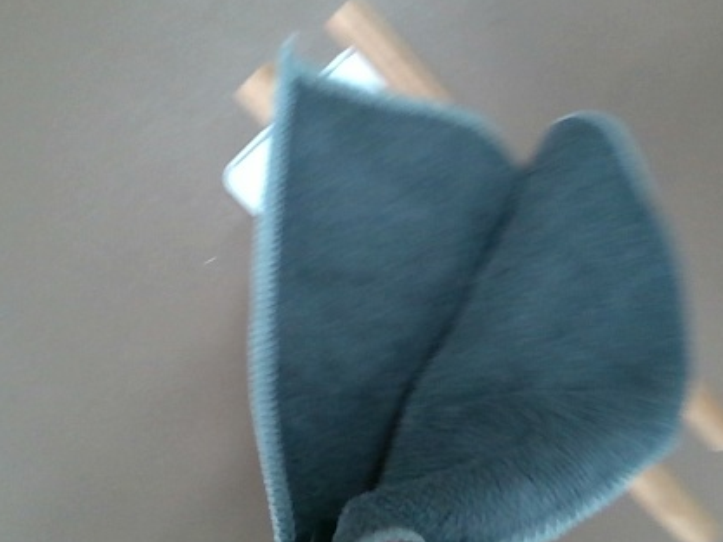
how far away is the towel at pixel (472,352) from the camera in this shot Approx. 192 mm.
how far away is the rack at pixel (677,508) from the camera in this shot Approx. 241 mm.
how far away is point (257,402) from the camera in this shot Approx. 180 mm.
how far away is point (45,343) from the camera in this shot Approx. 342 mm.
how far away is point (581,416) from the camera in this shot Approx. 167 mm.
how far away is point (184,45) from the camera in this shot Approx. 337 mm.
